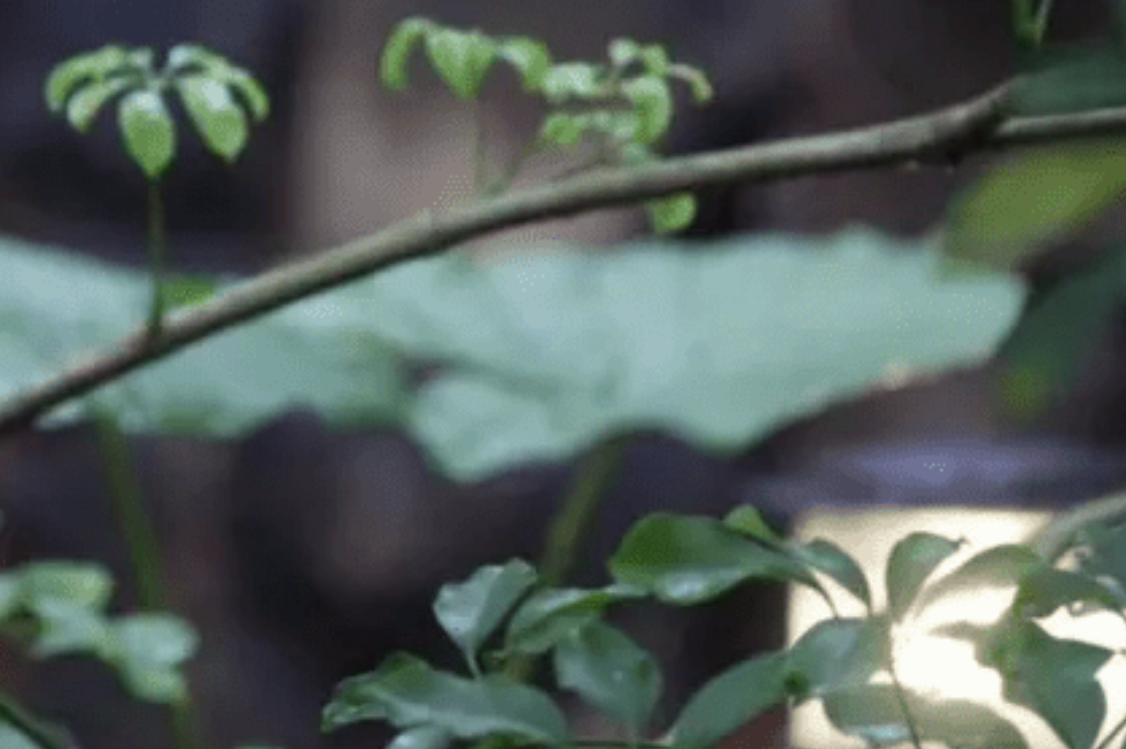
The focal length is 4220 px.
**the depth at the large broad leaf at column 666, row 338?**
8.3 feet

